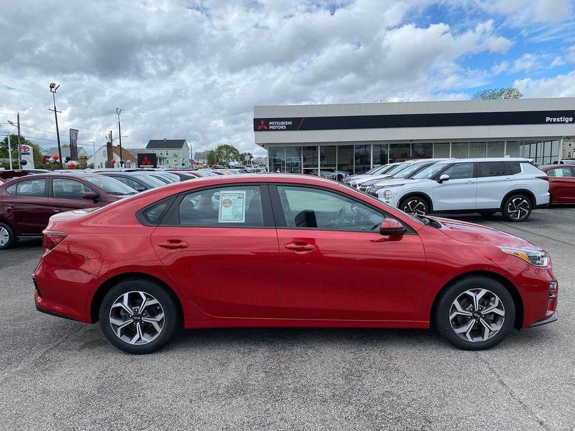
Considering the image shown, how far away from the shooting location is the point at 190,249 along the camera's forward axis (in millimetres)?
3383

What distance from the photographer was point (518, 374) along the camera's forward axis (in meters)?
3.13

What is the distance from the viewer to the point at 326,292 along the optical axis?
11.1ft

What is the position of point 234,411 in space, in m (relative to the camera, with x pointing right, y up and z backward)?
(-0.36, -1.32, -2.72)

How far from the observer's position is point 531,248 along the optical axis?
354 centimetres

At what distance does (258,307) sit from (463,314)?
174 centimetres

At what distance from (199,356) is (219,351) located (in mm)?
180

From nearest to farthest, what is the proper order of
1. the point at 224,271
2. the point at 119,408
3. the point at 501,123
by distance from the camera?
the point at 119,408
the point at 224,271
the point at 501,123

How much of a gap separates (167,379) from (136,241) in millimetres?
1146

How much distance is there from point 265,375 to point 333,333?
985 millimetres

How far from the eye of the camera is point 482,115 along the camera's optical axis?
26.8 m

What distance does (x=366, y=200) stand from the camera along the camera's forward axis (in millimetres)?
3521

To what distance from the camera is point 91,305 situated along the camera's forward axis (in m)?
3.48

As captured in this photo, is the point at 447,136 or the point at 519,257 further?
the point at 447,136

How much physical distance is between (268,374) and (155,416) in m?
0.89

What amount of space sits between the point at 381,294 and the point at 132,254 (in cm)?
211

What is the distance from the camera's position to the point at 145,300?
344cm

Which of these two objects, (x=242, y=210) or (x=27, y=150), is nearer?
(x=242, y=210)

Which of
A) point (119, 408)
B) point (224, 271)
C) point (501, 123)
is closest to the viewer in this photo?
point (119, 408)

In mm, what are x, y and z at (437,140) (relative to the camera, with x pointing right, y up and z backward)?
(10386, 5214, -27969)

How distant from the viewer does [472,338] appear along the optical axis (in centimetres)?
347

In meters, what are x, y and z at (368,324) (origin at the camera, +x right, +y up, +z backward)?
(0.69, -0.94, -3.48)
